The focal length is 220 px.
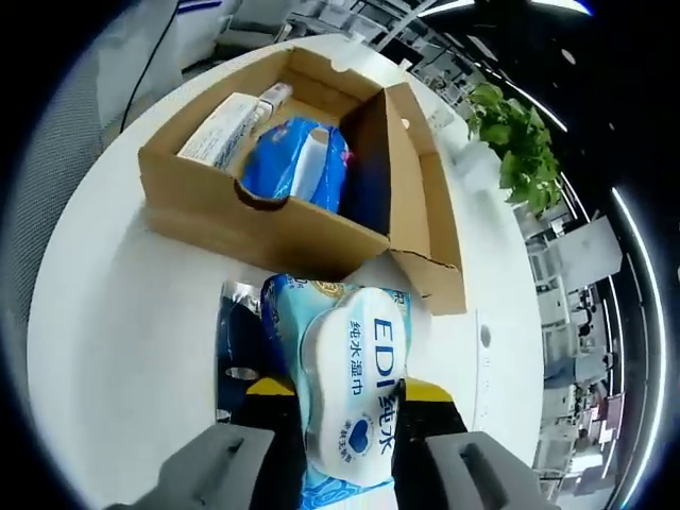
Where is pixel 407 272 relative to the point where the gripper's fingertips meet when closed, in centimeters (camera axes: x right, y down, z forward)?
(2.7, -5.5, 2.2)

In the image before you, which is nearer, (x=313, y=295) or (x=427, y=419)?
(x=427, y=419)

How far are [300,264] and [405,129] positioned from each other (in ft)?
0.997

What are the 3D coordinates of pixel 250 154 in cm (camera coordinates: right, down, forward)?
(-10.5, -12.3, 19.3)

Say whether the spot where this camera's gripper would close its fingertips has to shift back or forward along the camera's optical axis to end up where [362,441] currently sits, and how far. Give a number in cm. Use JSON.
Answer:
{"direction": "back", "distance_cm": 5.0}

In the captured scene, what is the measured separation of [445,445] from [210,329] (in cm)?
15.5

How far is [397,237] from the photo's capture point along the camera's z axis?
133 mm

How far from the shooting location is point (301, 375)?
0.266 ft

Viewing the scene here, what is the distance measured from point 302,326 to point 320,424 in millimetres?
41

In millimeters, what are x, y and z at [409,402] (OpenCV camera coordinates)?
(23, 52, 77)

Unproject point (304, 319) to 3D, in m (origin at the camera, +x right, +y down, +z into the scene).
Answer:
(-0.020, 0.020, 0.092)

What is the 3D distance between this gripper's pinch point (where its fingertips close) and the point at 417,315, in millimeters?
137

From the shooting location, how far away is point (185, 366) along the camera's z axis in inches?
4.50

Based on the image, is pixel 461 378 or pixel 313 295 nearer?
pixel 313 295

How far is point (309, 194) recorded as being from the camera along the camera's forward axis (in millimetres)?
140

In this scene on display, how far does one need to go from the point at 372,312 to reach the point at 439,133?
29.53 inches

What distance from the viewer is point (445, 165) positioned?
1.617ft

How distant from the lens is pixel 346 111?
0.956ft

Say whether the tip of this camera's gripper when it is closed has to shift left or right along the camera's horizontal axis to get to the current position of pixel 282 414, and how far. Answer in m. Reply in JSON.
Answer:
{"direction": "left", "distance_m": 0.036}

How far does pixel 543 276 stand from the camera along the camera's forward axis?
2175 millimetres

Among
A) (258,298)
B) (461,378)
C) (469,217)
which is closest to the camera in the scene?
(258,298)

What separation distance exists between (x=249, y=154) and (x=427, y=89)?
1.481 meters

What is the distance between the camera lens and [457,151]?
2.083ft

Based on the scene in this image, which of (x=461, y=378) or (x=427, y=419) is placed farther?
(x=461, y=378)

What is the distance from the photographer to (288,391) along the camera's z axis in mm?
79

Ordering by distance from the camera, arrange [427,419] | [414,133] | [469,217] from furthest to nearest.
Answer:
[469,217], [414,133], [427,419]

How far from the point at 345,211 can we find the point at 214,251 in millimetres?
113
